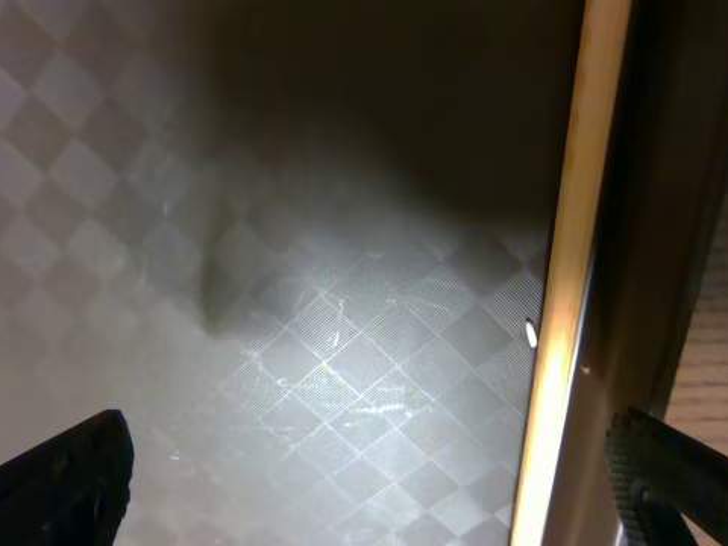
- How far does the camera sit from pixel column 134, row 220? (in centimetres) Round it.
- About 11 cm
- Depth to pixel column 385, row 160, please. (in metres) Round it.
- About 0.10 m
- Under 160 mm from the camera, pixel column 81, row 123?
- Yep
